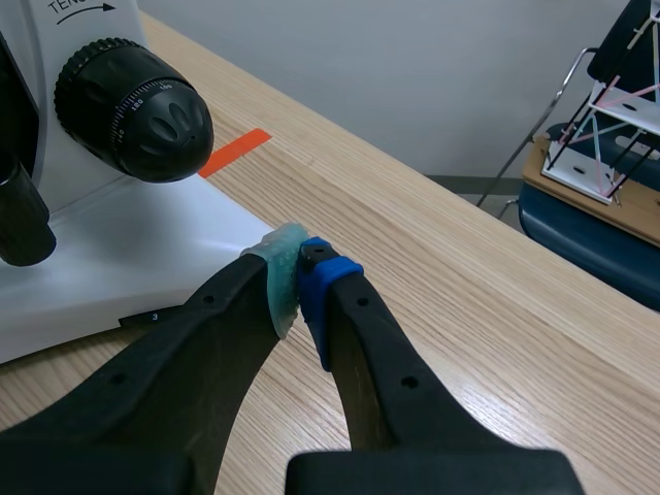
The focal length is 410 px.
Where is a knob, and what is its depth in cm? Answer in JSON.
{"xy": [125, 103], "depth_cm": 16.2}
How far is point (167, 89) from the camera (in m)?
0.168
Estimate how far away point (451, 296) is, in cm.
30.0
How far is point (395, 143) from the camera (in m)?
1.278
